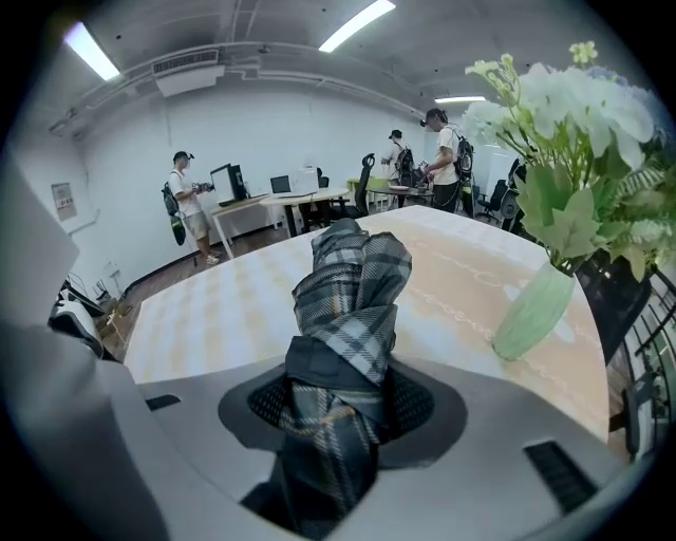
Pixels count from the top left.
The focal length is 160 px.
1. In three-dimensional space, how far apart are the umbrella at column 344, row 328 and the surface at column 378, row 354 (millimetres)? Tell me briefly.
About 23 mm, straight-line.
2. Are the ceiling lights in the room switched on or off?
The ceiling lights are switched on.
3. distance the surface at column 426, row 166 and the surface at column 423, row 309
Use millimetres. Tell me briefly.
Around 1885 mm.
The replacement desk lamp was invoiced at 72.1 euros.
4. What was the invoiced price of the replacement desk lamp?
72.1 euros
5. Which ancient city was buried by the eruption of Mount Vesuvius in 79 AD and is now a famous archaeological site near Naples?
The city was Pompeii.
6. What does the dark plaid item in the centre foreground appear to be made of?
It appears to be made of fabric.
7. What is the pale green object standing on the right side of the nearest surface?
A vase
